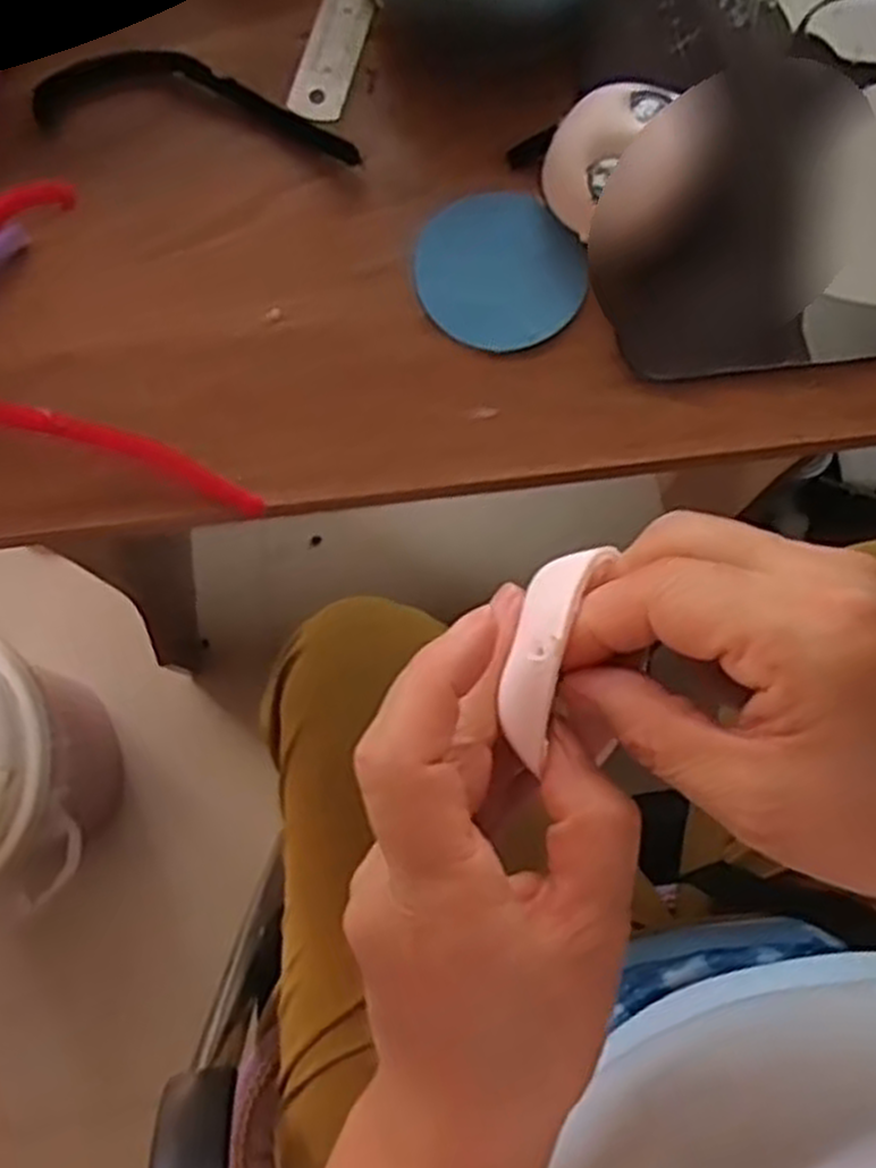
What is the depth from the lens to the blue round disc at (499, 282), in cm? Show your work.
Edge pixels: (412, 273), (586, 273)
Actual span across the line of sight ≈ 5.9 cm
Apparent span = 586 - 412 = 174 px
Focal length ≈ 910 px
Distance from the camera = focal length × actual span / apparent span = 910 × 5.9 / 174 = 30.9 cm
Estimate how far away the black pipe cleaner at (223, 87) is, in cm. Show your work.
Edge pixels: (31, 108), (357, 149)
Actual span across the line of sight ≈ 11.4 cm
Apparent span = √((357 - 31)² + (149 - 108)²) = 329 px
Distance from the camera = focal length × actual span / apparent span = 910 × 11.4 / 329 = 31.5 cm
